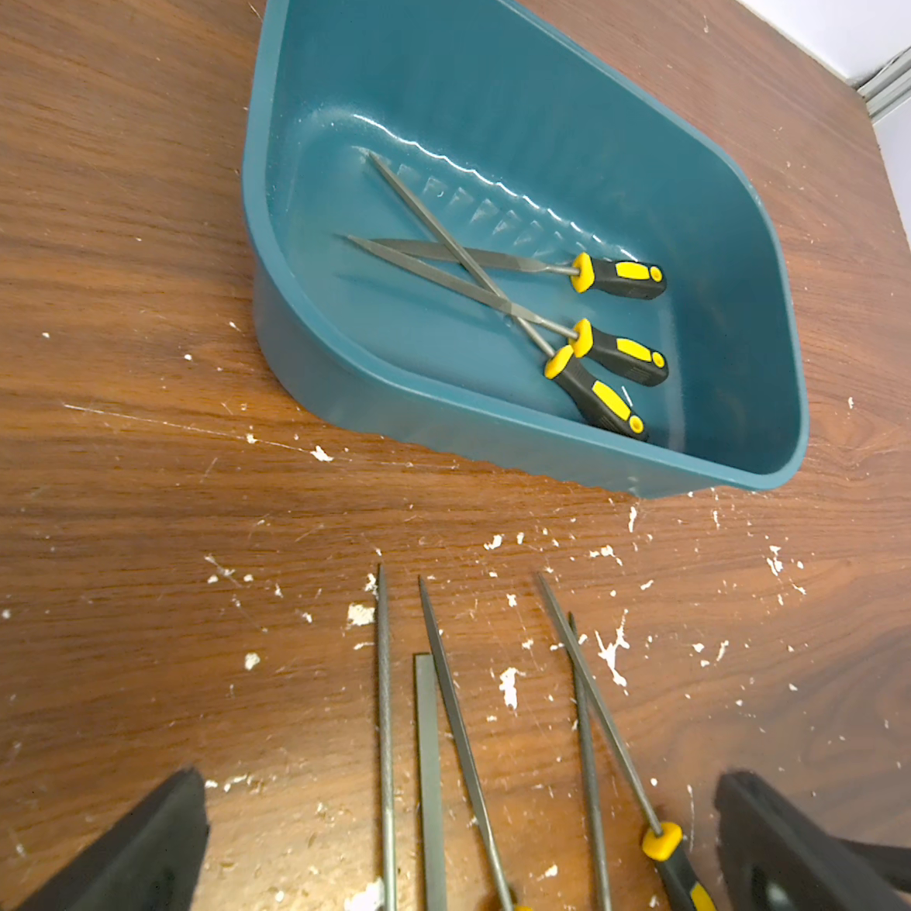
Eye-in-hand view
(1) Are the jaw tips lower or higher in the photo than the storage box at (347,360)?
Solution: lower
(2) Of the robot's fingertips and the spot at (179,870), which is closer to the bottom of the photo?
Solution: the spot at (179,870)
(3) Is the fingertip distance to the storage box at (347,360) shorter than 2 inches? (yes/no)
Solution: no
